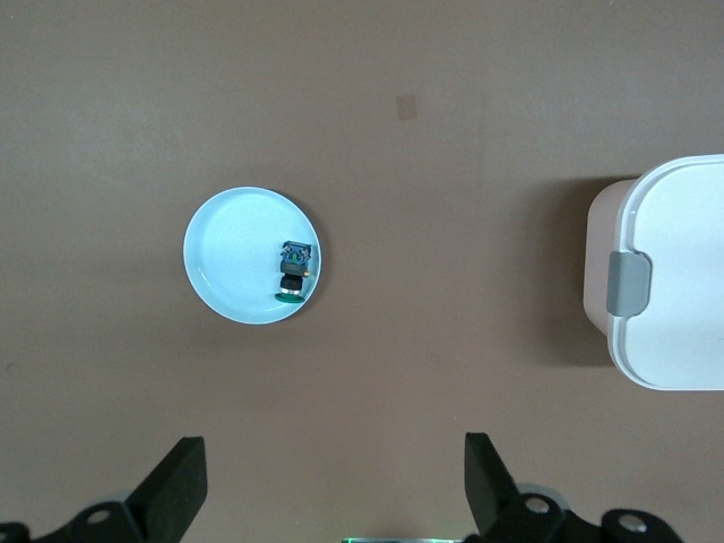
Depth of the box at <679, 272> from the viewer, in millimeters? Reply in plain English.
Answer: The box at <679, 272> lies at roughly 438 millimetres from the camera.
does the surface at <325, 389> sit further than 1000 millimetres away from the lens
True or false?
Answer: False.
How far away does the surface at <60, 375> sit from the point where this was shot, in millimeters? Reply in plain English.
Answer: The surface at <60, 375> lies at roughly 653 millimetres from the camera.
